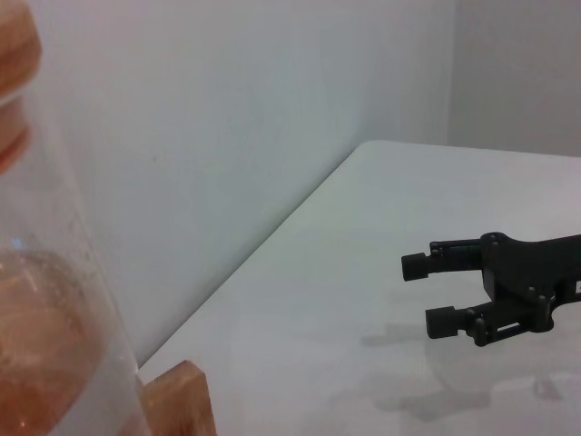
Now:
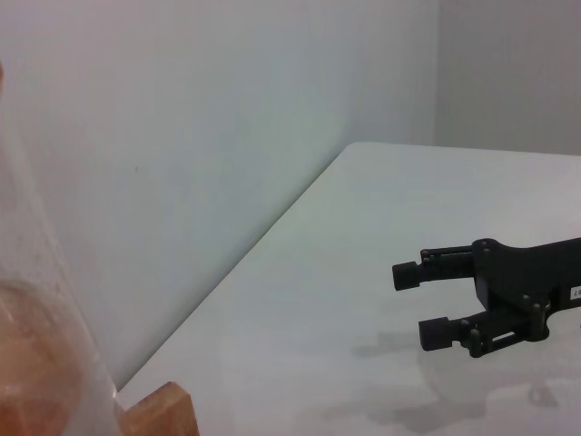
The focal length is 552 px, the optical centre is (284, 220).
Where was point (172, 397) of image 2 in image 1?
[188, 375]
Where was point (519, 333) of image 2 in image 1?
[524, 324]
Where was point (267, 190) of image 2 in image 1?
[280, 183]
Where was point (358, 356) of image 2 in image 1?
[366, 346]
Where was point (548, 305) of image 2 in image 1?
[553, 297]
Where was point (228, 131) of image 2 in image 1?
[243, 124]
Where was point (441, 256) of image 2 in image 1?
[450, 249]
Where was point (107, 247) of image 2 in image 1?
[125, 233]
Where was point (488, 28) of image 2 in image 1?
[505, 28]
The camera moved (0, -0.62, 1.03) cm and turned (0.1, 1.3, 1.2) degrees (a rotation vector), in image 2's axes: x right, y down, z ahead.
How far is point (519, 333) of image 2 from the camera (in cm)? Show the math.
Same point in image 1: (524, 324)
Lens distortion: small
Without the rotation = (524, 324) rotated by (-0.1, -1.3, -1.2) degrees = (511, 319)
Disparity in y = 319 - 333 = -14 px
Pixels from centre = 319 - 220 = 99 px
Depth = (focal length · move down - pixels from centre · move ahead) / disparity = (552 · (-0.62) - 99 · 1.03) / (-14) = (-342.24 - 101.97) / (-14) = -444.21 / (-14) = 31.7 cm
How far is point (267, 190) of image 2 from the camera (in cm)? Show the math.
Same point in image 1: (280, 183)
Lens distortion: small
Without the rotation = (280, 183) rotated by (-0.1, -1.3, -1.2) degrees = (267, 184)
Disparity in y = 184 - 190 = -6 px, too small to triangulate
Depth by eye ≈ 60.8 cm
